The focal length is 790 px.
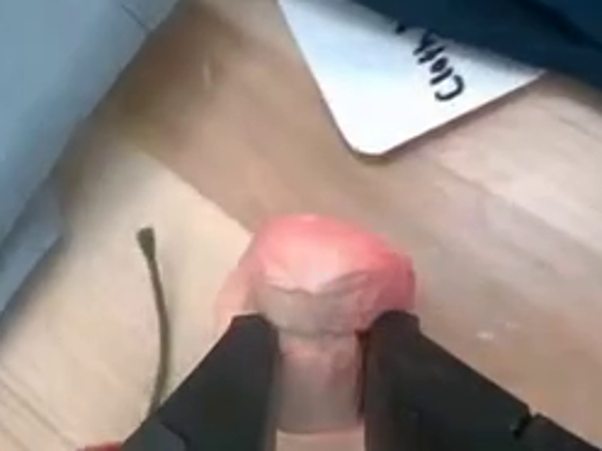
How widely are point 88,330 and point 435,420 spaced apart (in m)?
0.07

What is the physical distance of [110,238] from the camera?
131 mm

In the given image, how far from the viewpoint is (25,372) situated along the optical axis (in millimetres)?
130

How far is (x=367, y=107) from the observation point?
4.95 inches

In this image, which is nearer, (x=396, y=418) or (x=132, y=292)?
(x=396, y=418)

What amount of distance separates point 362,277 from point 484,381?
2.5cm

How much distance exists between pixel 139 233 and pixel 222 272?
15 mm

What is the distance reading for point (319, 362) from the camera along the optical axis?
0.10m

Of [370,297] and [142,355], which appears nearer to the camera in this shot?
[370,297]

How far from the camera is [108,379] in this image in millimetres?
127

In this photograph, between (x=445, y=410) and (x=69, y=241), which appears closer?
(x=445, y=410)

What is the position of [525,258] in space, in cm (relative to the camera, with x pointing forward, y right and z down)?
(12.0, 3.3, 0.5)

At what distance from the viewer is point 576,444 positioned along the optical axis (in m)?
0.07

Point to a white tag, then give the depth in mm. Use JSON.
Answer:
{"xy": [396, 73], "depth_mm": 126}

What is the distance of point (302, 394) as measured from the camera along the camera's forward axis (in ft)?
0.33

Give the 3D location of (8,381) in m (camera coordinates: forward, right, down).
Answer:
(0.130, -0.050, 0.026)

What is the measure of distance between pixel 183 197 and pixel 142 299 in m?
0.02

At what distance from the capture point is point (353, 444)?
12.0 centimetres
